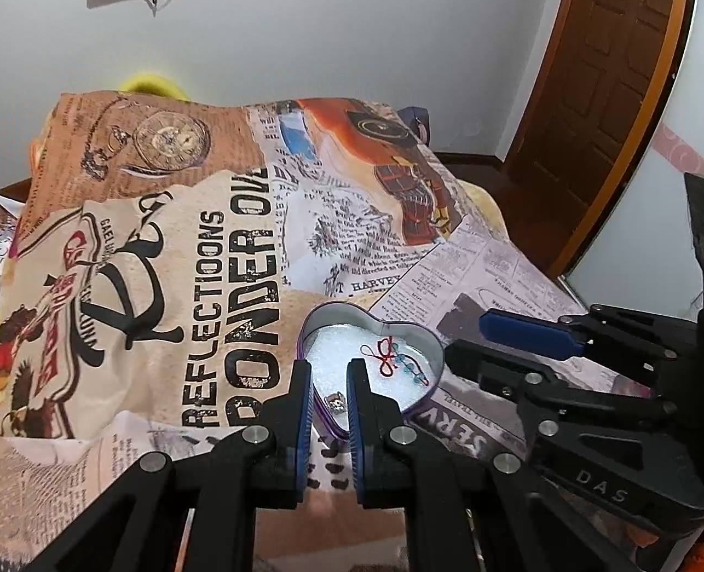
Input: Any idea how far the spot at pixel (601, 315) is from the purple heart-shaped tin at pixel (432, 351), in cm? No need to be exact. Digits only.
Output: 12
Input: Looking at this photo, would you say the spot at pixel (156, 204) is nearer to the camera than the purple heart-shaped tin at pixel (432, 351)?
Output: Nope
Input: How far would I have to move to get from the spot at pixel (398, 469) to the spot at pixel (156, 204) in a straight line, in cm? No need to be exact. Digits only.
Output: 41
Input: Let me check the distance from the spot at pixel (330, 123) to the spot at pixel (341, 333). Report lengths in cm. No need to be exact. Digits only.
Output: 52
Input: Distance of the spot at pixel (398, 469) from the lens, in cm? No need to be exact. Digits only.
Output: 7
